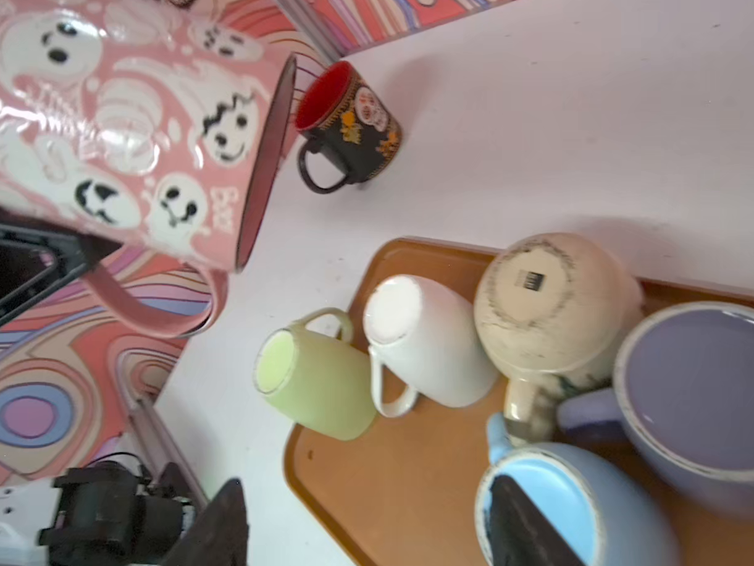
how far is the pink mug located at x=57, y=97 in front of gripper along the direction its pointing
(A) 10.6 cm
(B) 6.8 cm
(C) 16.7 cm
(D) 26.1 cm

B

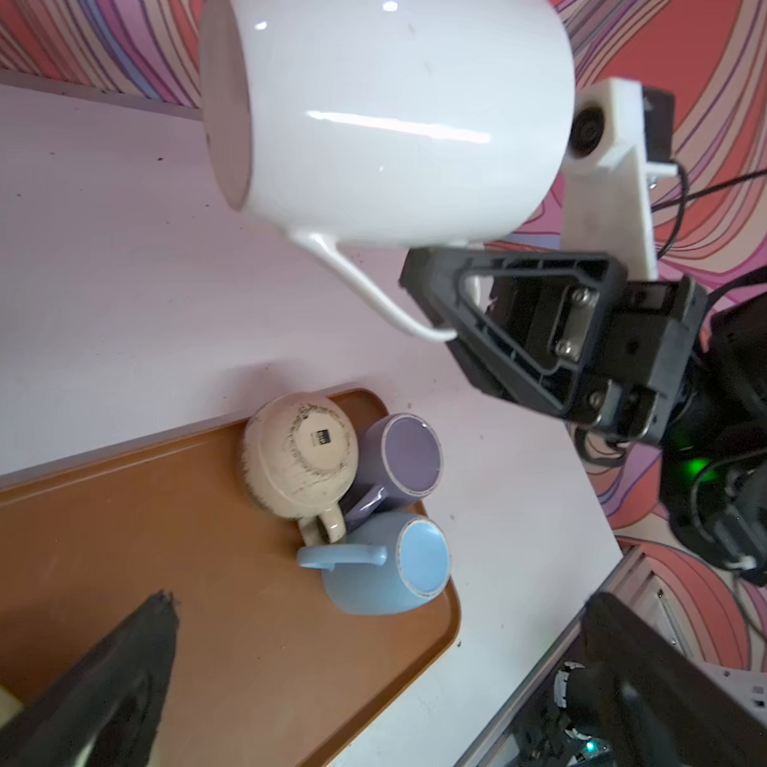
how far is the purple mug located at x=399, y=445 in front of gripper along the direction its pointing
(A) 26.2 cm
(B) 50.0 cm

A

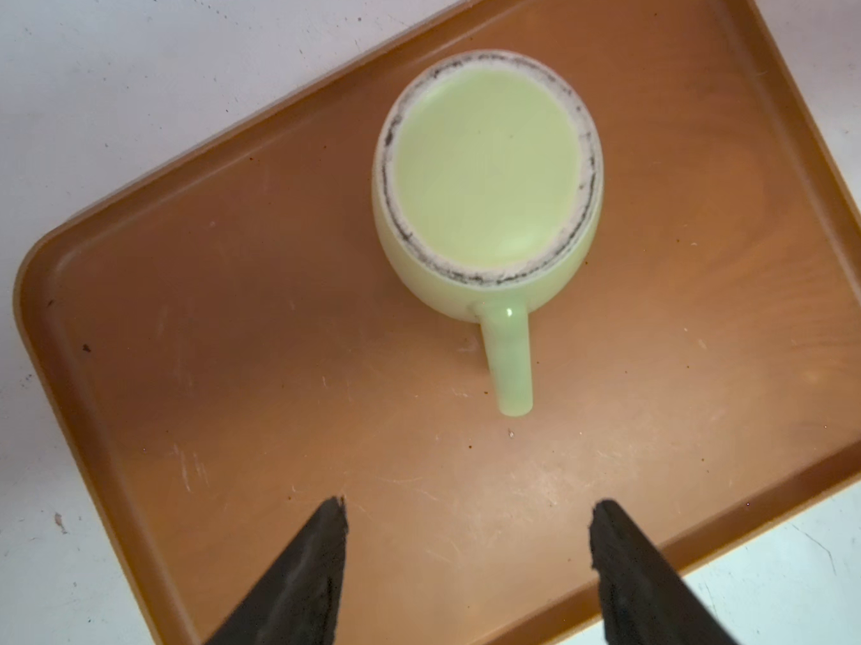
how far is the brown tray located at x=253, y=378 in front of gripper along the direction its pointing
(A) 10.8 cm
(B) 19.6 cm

A

